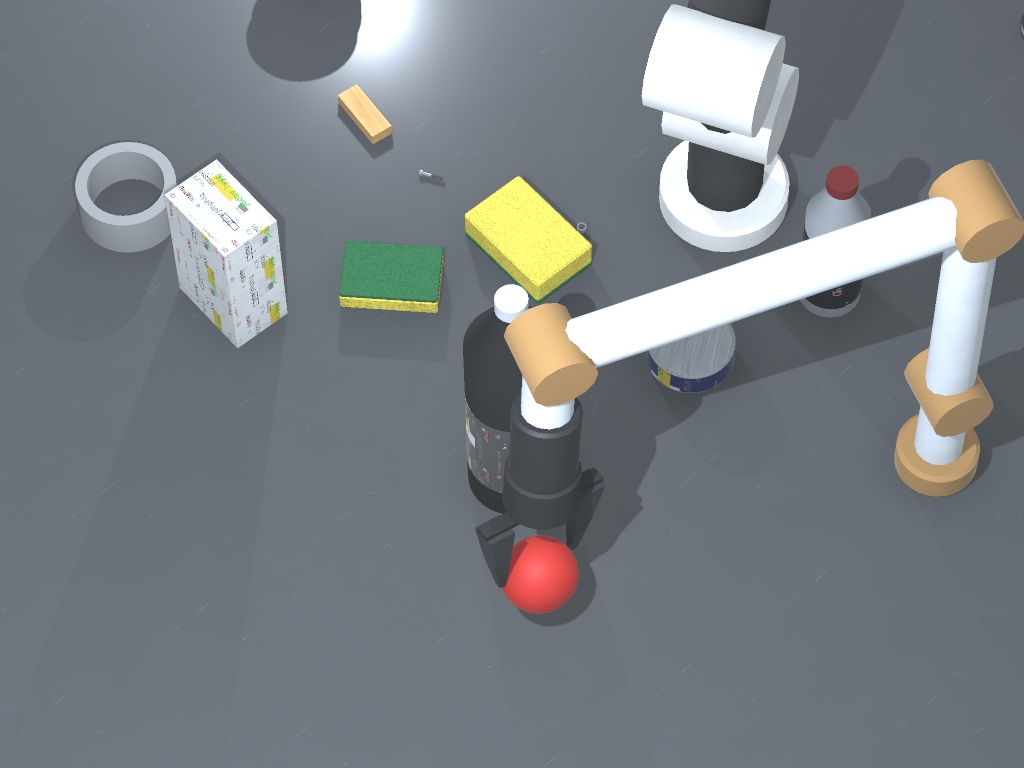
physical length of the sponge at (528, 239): 0.4 feet
